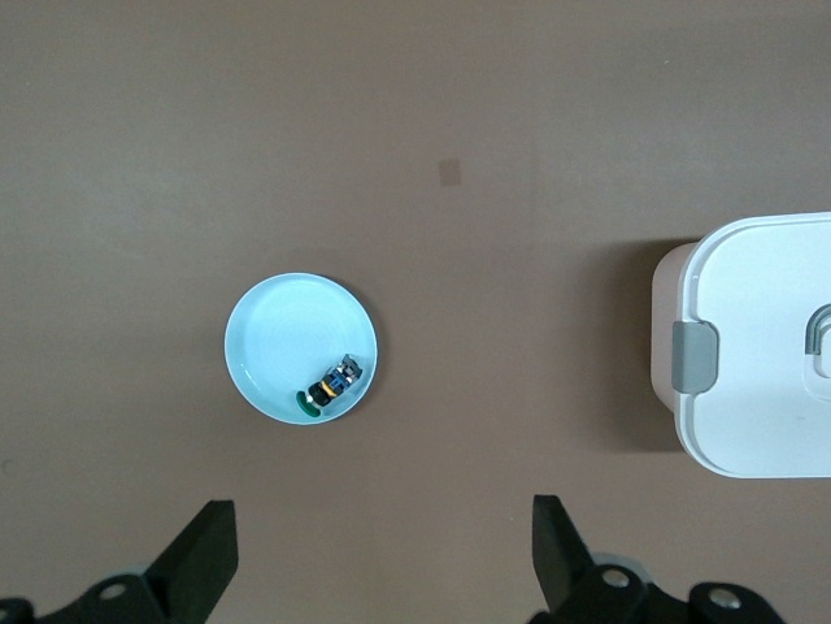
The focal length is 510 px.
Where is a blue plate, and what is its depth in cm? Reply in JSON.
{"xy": [299, 321], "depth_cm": 61.2}
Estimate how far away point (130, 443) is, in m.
0.650
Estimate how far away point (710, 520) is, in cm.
62.3
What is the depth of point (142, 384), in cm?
63.7
